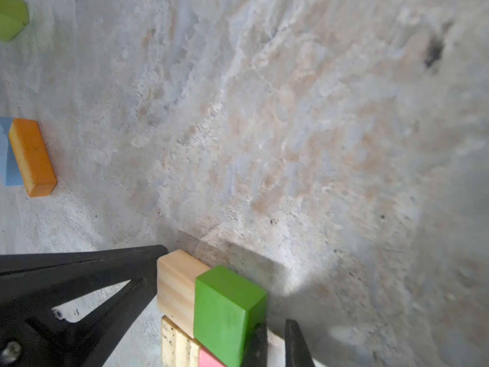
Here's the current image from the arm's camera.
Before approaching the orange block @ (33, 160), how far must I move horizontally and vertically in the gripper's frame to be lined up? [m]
Left by 0.206m, up by 0.034m.
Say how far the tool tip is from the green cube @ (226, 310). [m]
0.022m.
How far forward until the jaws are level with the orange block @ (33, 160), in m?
0.132m.
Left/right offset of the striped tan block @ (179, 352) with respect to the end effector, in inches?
Left by 1.9in.
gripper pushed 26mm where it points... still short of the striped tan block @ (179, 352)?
Nope.
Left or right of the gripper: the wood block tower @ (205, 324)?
Left.
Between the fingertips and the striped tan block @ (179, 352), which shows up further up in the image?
The fingertips.
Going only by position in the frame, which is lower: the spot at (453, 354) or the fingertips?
The spot at (453, 354).
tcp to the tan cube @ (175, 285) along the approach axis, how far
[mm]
21mm.
